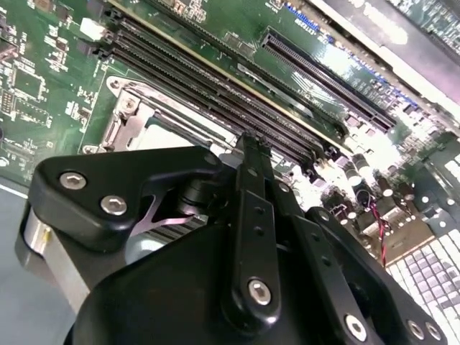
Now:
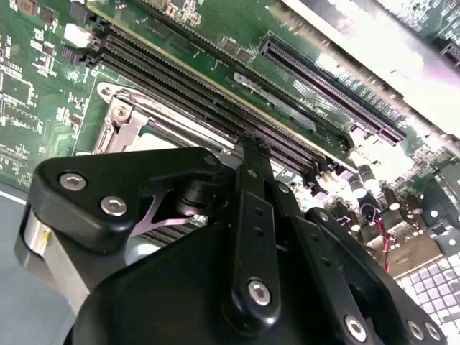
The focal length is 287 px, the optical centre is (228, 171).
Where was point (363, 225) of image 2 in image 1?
[359, 214]
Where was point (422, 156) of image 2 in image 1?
[411, 144]
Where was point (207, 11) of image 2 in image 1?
[211, 8]
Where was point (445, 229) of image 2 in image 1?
[436, 212]
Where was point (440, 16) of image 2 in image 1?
[421, 11]
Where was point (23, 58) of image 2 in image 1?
[36, 54]
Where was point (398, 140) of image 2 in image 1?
[389, 127]
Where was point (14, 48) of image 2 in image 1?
[28, 44]
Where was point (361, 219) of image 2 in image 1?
[356, 208]
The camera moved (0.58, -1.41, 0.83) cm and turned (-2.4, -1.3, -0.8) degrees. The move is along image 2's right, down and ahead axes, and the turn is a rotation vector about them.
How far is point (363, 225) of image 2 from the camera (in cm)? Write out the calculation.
Match in image 1: (359, 214)
Lens distortion: small
With the camera's turn undone = (359, 214) rotated by (2.4, 1.3, 0.8) degrees = (366, 204)
Disparity in y = 204 - 225 = -21 px
Pixels from centre = 204 - 171 = 33 px
Depth = (focal length · move down - pixels from centre · move ahead) / disparity = (287 · (-1.41) - 33 · 0.83) / (-21) = (-404.67 - 27.39) / (-21) = -432.06 / (-21) = 20.6 cm
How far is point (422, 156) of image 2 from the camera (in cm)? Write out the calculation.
Match in image 1: (411, 144)
Lens distortion: small
With the camera's turn undone = (411, 144) rotated by (2.4, 1.3, 0.8) degrees = (422, 134)
Disparity in y = 134 - 156 = -22 px
Pixels from centre = 134 - 171 = -37 px
Depth = (focal length · move down - pixels from centre · move ahead) / disparity = (287 · (-1.41) - (-37) · 0.83) / (-22) = (-404.67 - (-30.71)) / (-22) = -373.96 / (-22) = 17.0 cm
